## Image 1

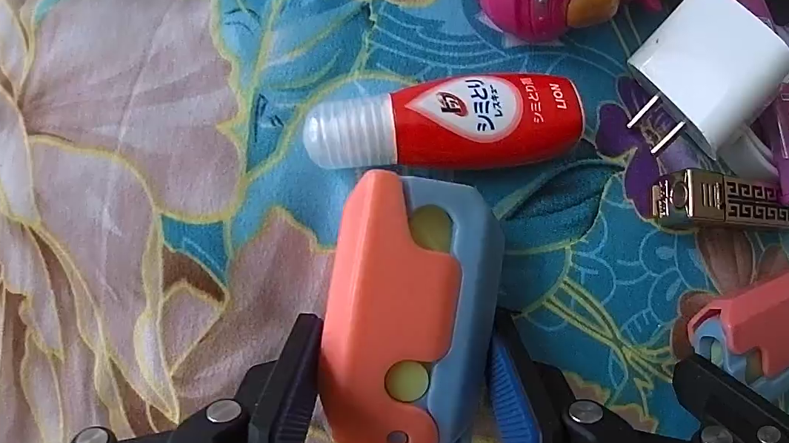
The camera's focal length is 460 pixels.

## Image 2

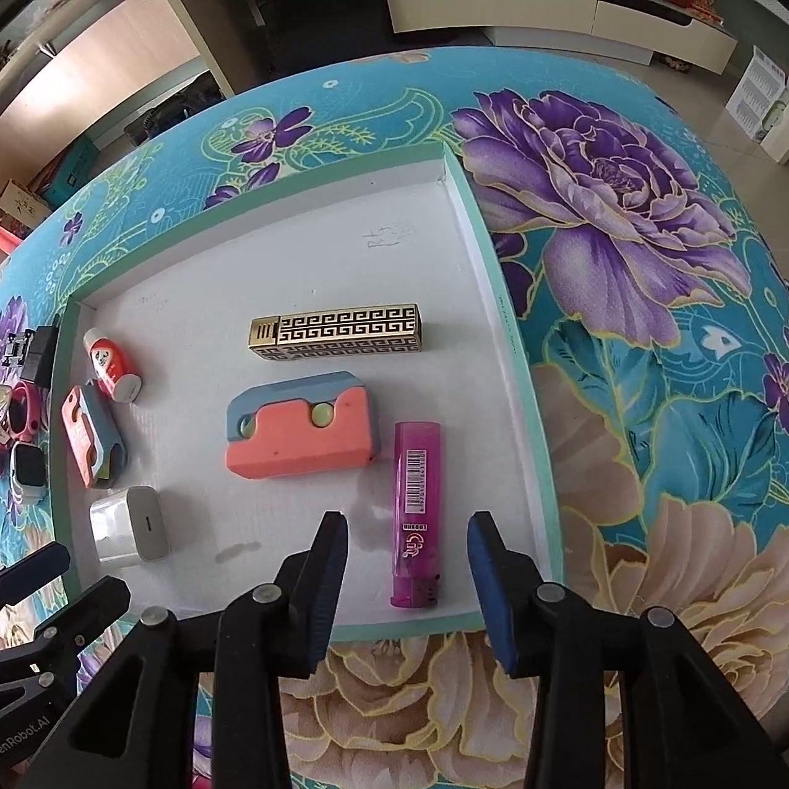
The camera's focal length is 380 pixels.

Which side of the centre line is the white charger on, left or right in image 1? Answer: Right.
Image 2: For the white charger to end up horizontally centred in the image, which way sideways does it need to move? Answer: Right.
